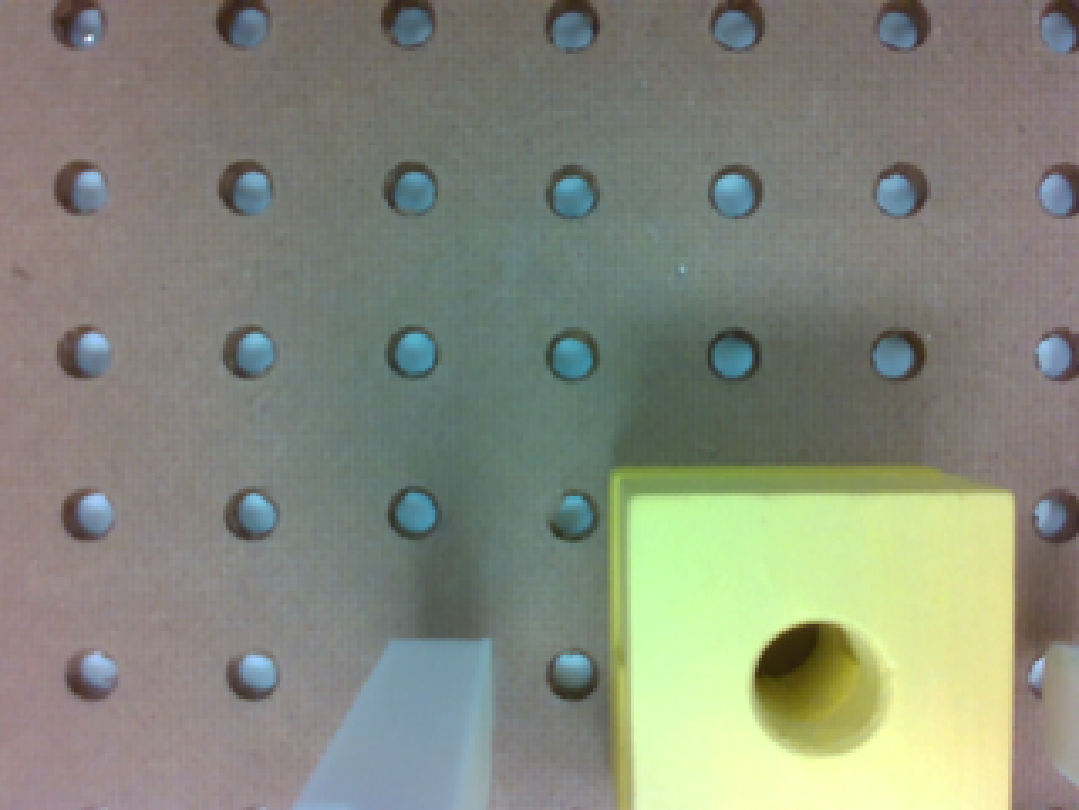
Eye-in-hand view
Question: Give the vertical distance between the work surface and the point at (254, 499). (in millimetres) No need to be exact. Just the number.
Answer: 0

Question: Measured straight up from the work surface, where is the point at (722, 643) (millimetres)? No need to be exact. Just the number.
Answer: 31

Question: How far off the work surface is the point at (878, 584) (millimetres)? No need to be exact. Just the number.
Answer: 31

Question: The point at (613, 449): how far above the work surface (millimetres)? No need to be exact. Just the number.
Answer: 0

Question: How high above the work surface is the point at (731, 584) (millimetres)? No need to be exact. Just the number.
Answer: 31

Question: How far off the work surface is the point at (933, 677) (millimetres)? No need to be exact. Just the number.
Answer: 31

